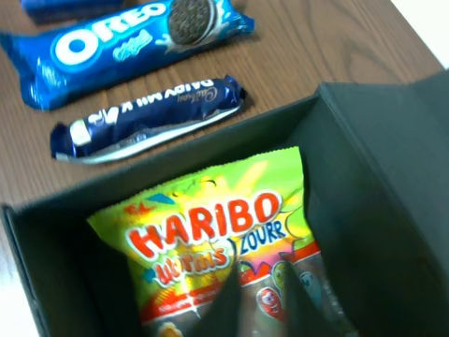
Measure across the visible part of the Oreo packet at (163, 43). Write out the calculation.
True size ≈ 18.4 cm
Opposite edges: (17, 71), (253, 27)
Size in the image = √((253 − 17)² + (71 − 27)²) = 240 px
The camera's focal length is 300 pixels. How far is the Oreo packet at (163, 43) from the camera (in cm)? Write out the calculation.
Depth = focal length × true size ÷ size in the image = 300 × 18.4 ÷ 240 = 23.0 cm
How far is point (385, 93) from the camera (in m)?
0.265
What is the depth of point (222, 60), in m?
0.281
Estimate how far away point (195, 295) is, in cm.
18.5
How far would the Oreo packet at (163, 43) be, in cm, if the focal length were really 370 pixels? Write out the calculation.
Depth = focal length × true size ÷ size in the image = 370 × 18.4 ÷ 240 = 28.4 cm
